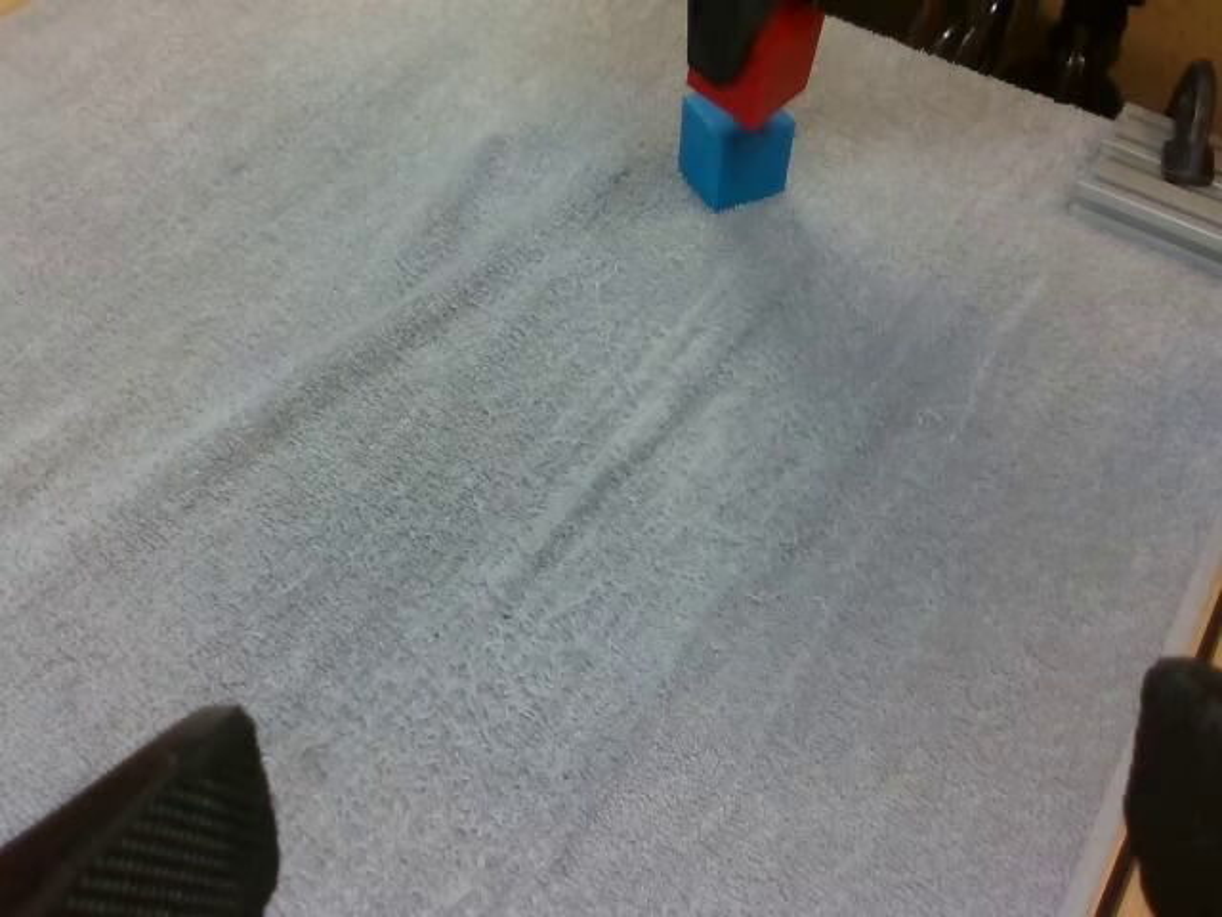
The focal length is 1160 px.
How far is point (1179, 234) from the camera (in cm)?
54.8
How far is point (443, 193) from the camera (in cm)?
56.1
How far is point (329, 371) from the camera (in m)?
0.489
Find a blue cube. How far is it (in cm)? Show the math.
Pixel: (732, 163)
Edges: (679, 148), (787, 166)
Size in pixels = sqrt((787 - 679)^2 + (166 - 148)^2) = 109 px
Actual size: about 5.2 cm
Depth = focal length * actual size / size in pixels = 1160 * 5.2 / 109 = 55.3 cm
